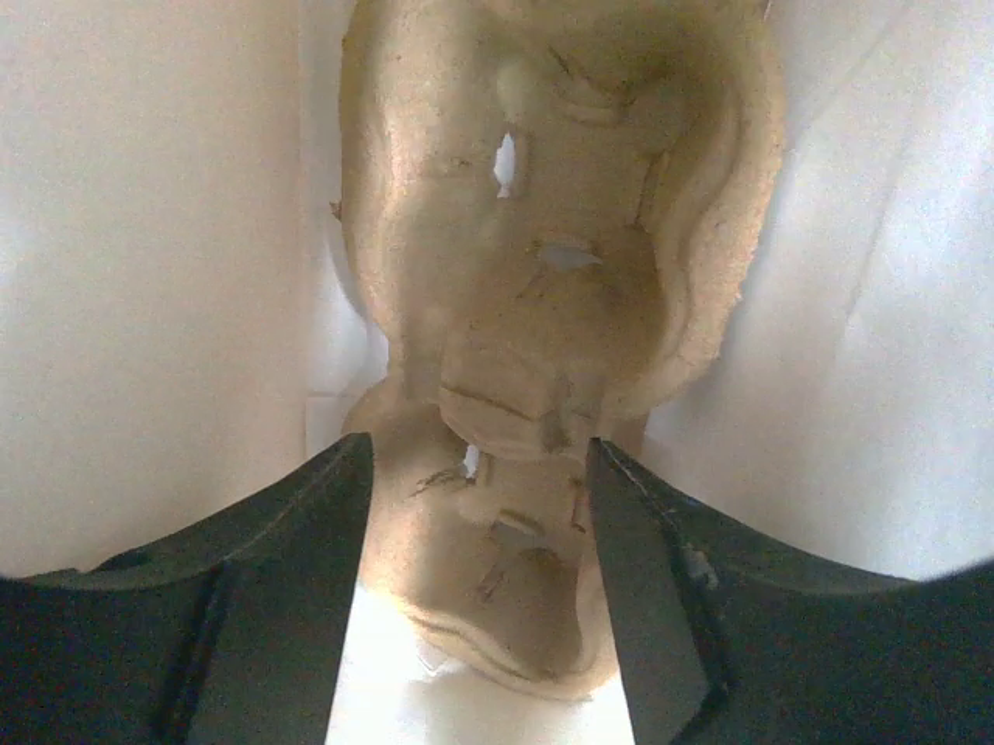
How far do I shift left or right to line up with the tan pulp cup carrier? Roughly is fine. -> Close to 17 millimeters right.
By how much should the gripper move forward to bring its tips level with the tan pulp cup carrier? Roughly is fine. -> Around 27 millimeters forward.
